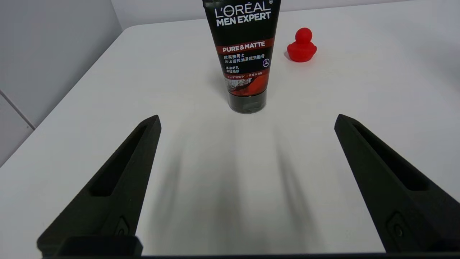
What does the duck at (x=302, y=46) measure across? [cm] 3.7
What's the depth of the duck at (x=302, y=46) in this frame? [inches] 14.2
